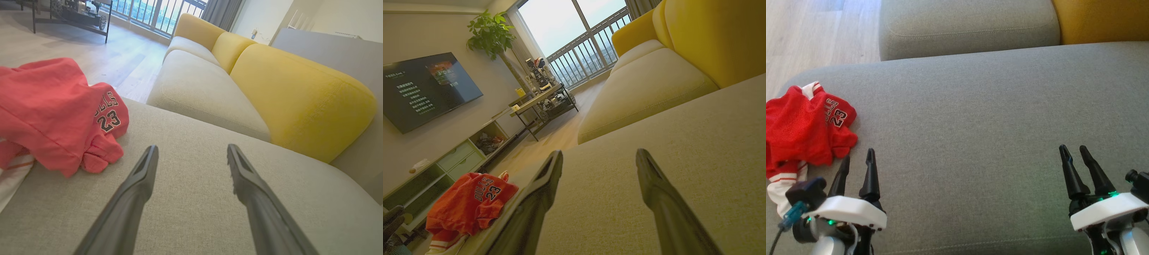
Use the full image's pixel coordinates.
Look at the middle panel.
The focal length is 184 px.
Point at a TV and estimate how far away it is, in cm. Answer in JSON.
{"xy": [417, 88], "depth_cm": 211.1}
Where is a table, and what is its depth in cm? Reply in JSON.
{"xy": [529, 104], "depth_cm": 231.7}
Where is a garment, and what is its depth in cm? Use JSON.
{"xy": [465, 206], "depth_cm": 41.6}
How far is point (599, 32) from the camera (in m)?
3.716
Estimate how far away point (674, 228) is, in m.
0.063
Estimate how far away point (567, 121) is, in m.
2.524
